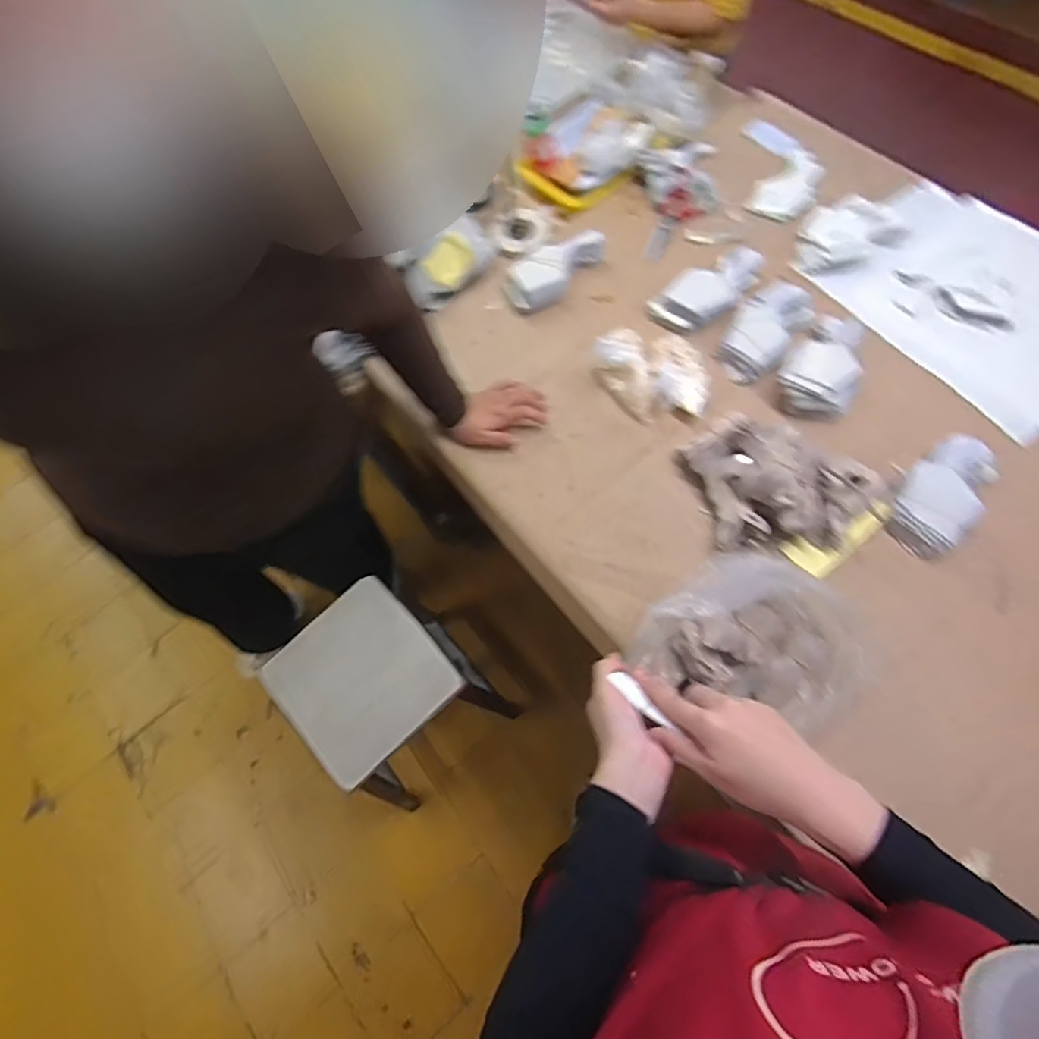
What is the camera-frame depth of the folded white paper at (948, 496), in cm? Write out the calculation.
Edge pixels: (986, 445), (902, 547)
Actual size across the view ~ 18.0 cm
Size in pixels = sqrt((986 - 902)**2 + (547 - 445)**2) = 132 px
Focal length ~ 600 px
Distance = focal length * actual size / size in pixels = 600 * 18.0 / 132 = 81.8 cm
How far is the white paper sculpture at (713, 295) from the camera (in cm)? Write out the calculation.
Edge pixels: (657, 323), (761, 253)
Actual size across the view ~ 20.4 cm
Size in pixels = sqrt((761 - 657)**2 + (323 - 253)**2) = 125 px
Distance = focal length * actual size / size in pixels = 600 * 20.4 / 125 = 97.9 cm
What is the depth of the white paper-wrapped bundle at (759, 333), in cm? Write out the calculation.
Edge pixels: (796, 285), (729, 378)
Actual size across the view ~ 18.0 cm
Size in pixels = sqrt((796 - 729)**2 + (378 - 285)**2) = 115 px
Distance = focal length * actual size / size in pixels = 600 * 18.0 / 115 = 93.9 cm
